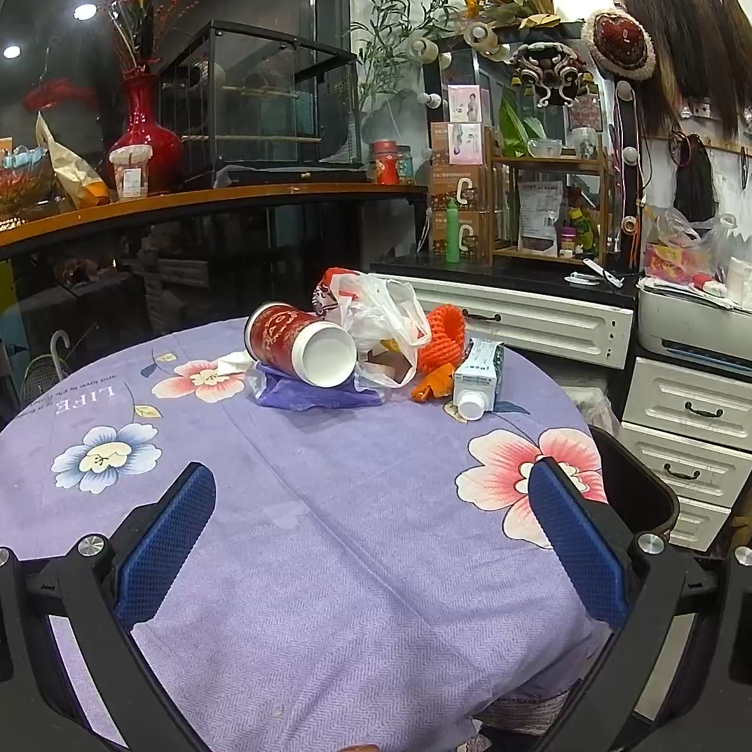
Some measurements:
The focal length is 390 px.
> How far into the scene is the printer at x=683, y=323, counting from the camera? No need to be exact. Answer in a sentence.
The distance from the camera to the printer at x=683, y=323 is 65 cm.
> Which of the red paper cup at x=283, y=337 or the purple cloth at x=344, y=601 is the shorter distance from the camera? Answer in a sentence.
For the red paper cup at x=283, y=337 versus the purple cloth at x=344, y=601, closer to the camera is the purple cloth.
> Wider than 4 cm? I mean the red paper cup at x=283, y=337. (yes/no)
yes
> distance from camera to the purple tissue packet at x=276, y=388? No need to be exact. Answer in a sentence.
Looking through the camera, the purple tissue packet at x=276, y=388 is about 43 cm away.
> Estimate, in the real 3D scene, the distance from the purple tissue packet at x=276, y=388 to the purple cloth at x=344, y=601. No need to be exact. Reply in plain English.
Straight-line distance, the purple tissue packet at x=276, y=388 to the purple cloth at x=344, y=601: 27 cm.
